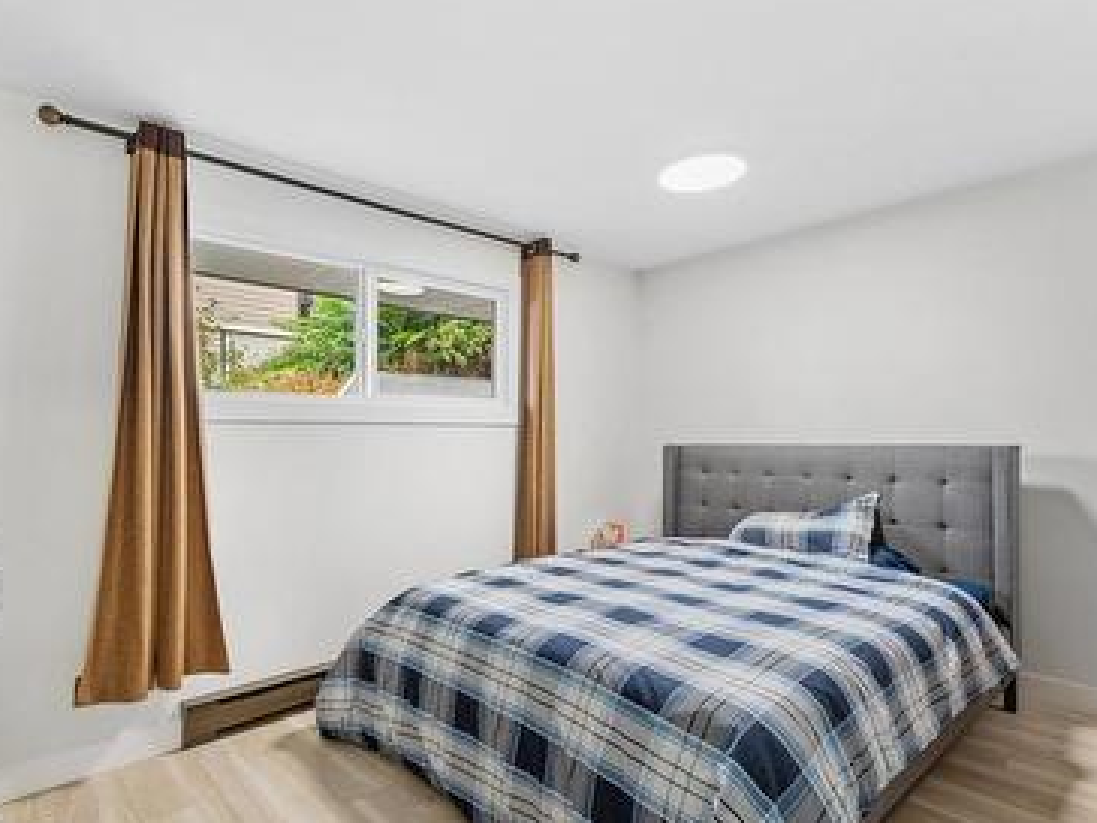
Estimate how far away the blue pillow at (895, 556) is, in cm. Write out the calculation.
Edges: (869, 557), (920, 567)
Actual size ≈ 23.0 cm
Size in the image = √((920 - 869)² + (567 - 557)²) = 52 px
Focal length ≈ 650 px
Depth = focal length × actual size / size in the image = 650 × 23.0 / 52 = 287.5 cm
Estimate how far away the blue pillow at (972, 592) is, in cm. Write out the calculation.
Edges: (944, 578), (994, 609)
Actual size ≈ 24.3 cm
Size in the image = √((994 - 944)² + (609 - 578)²) = 59 px
Depth = focal length × actual size / size in the image = 650 × 24.3 / 59 = 267.7 cm
